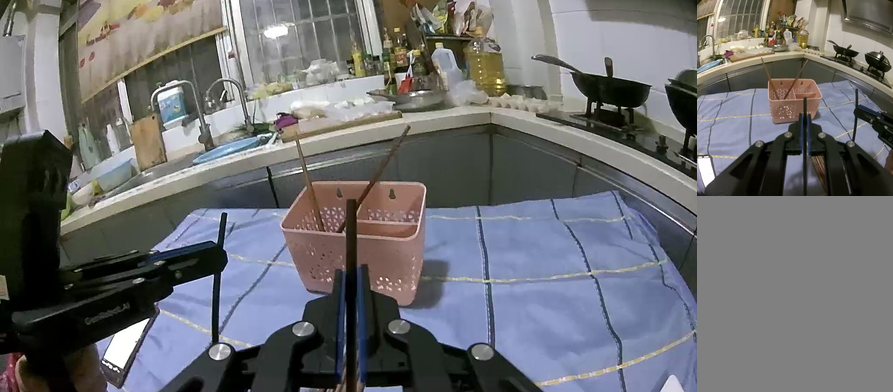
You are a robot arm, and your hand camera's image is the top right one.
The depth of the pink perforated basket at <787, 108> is 27.1 cm.
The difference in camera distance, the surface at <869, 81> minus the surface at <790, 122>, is 21.3 cm.
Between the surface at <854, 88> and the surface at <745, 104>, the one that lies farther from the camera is the surface at <854, 88>.
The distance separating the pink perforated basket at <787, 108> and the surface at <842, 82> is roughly 51.8 cm.
